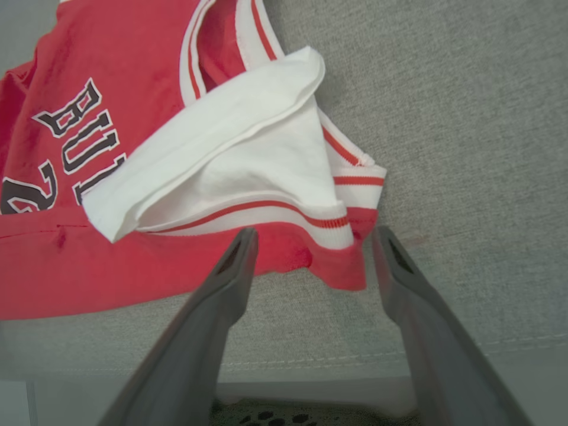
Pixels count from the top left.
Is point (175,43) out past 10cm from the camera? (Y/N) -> Y
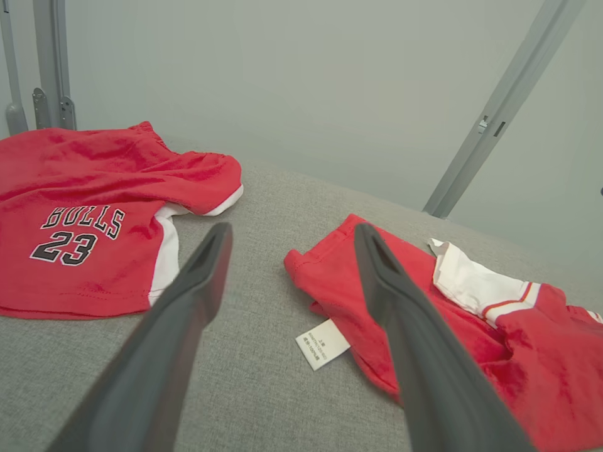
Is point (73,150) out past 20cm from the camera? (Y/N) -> Y
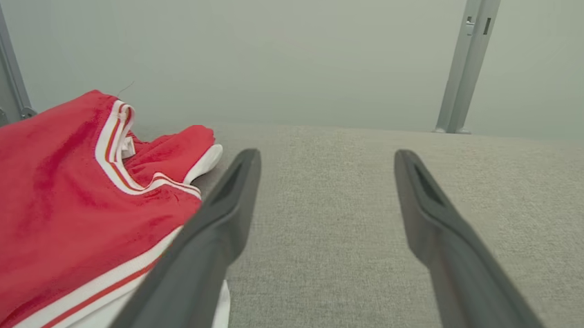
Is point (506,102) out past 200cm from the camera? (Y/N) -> N
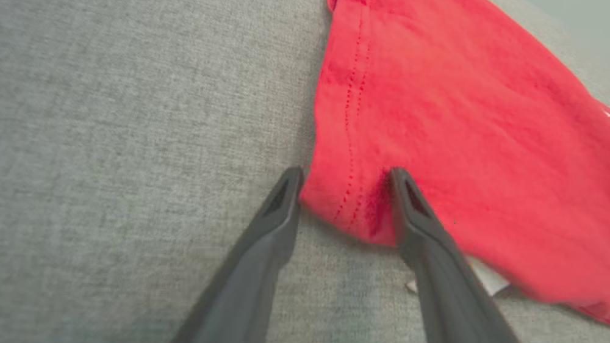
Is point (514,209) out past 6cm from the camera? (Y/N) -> Y
